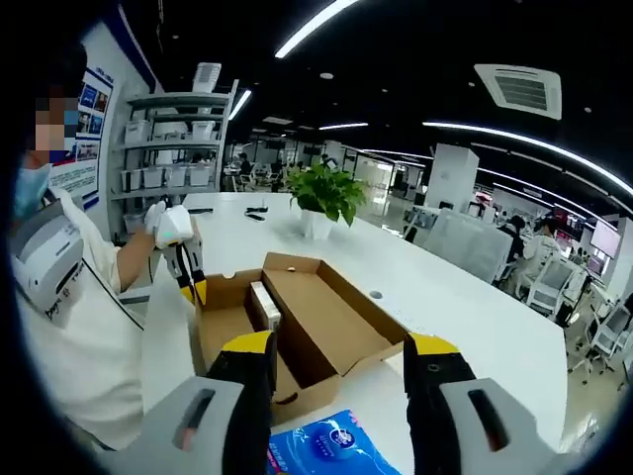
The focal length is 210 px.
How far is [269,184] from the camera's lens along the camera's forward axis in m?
5.272

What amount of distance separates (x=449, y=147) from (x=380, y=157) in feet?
6.298

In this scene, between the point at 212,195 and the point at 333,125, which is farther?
the point at 333,125

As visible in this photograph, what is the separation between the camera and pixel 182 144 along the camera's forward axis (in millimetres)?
1694

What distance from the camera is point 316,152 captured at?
539.7 cm

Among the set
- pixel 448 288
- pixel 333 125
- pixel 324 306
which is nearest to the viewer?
pixel 324 306

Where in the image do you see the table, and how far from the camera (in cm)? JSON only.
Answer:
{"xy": [455, 317], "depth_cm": 51.4}

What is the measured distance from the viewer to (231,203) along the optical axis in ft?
4.321

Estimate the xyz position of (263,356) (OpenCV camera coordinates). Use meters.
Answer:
(-0.031, 0.052, 0.079)

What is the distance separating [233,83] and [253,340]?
8.292 ft

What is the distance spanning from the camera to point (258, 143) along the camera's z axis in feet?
16.866

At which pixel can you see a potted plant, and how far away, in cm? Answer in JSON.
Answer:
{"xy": [324, 193], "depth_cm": 83.1}

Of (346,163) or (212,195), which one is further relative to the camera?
(346,163)

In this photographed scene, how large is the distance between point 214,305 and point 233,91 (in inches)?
90.99

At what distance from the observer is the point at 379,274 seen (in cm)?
71.4

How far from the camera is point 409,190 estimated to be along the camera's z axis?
5073 mm

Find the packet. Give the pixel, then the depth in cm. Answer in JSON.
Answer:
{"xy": [264, 305], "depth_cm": 36.3}

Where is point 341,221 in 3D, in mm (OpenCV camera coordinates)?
(55, -126, 1322)

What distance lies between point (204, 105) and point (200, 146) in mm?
583

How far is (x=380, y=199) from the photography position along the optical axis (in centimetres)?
528.4
